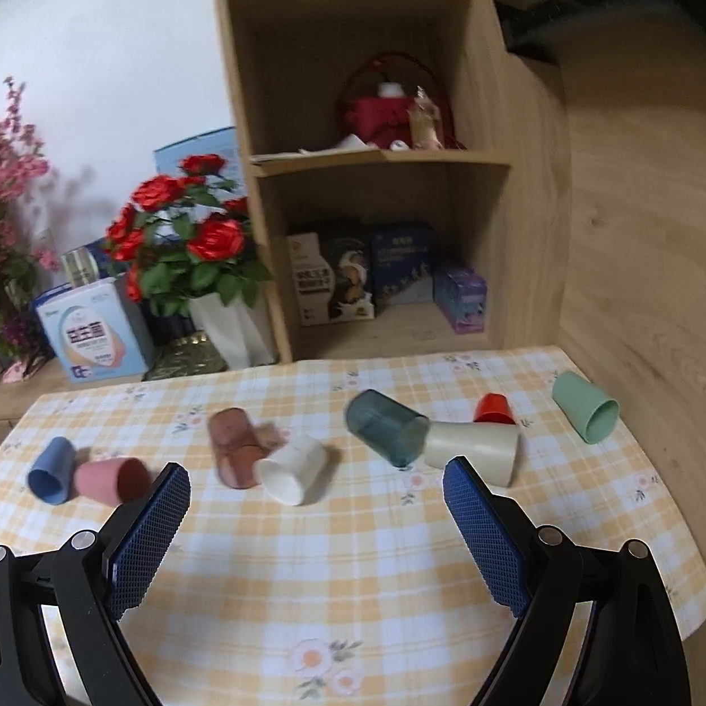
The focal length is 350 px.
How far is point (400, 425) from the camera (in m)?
0.384
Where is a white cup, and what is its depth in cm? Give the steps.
Pixel: (286, 473)
Edge pixels: (270, 455), (315, 481)
Apparent size = √((315 − 270)² + (481 − 455)²) = 52 px
True size ≈ 5.7 cm
Depth = focal length × true size / apparent size = 350 × 5.7 / 52 = 38.4 cm
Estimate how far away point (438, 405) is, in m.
0.498
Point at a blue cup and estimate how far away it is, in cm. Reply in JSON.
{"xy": [60, 457], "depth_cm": 43.0}
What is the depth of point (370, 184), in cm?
75.9
